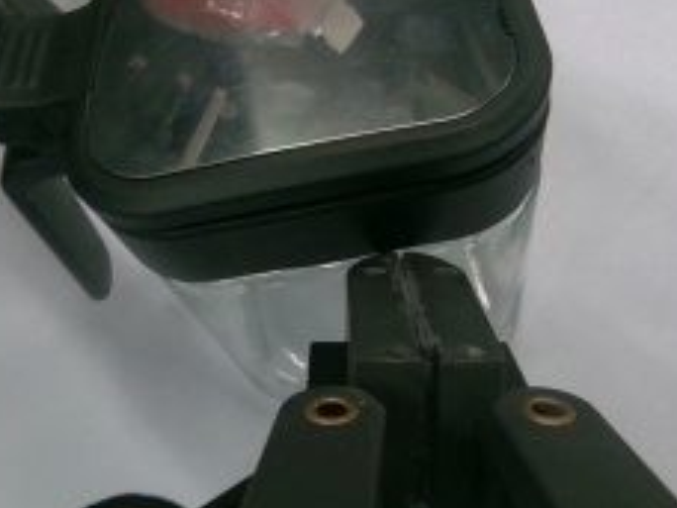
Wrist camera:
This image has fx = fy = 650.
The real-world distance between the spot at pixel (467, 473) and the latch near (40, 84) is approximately 100 mm.
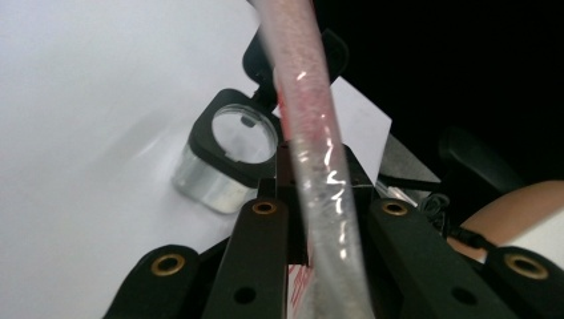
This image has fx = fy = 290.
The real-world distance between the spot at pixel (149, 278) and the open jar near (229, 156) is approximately 161 mm.
